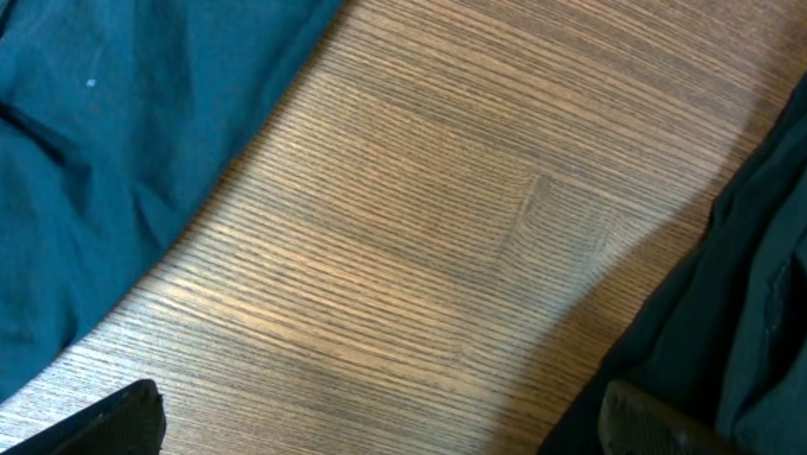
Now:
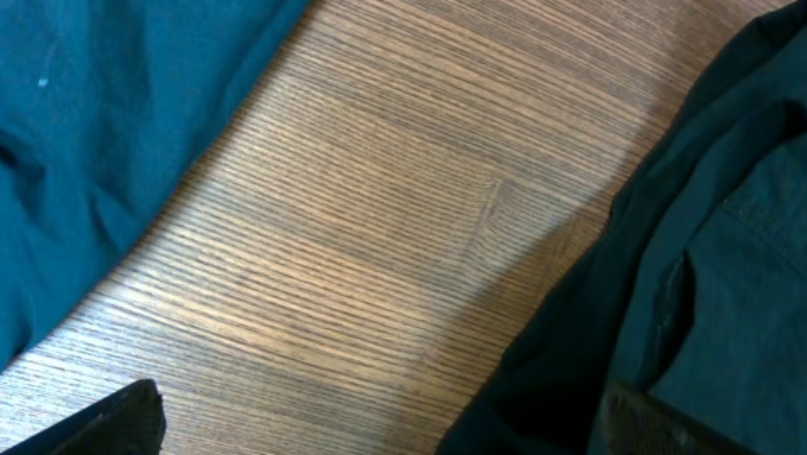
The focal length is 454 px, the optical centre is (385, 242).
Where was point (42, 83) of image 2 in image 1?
[90, 83]
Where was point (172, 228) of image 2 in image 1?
[211, 224]
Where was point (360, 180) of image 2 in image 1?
[395, 176]
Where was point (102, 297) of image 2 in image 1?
[144, 293]
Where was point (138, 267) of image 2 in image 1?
[178, 263]
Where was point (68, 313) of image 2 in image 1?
[112, 307]
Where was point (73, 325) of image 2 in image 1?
[116, 320]
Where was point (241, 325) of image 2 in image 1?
[278, 321]
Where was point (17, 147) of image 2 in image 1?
[66, 146]
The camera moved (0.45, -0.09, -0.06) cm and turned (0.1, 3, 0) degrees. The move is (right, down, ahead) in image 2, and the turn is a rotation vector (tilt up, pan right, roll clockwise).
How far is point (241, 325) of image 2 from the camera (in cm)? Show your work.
Same point in image 1: (278, 321)
Lens distortion: small
With the camera's turn undone = (278, 321) rotated by (-0.1, -3, 0) degrees = (253, 323)
Shift in x = 253 − 241 = 12 px
Pixels from centre = 253 − 385 = -132 px
Depth = (focal length × move right − pixels from centre × move ahead) ÷ shift = (454 × 0.45 − (-132) × (-0.06)) ÷ 12 = (204.3 − 7.92) ÷ 12 = 196.38 ÷ 12 = 16.4 cm
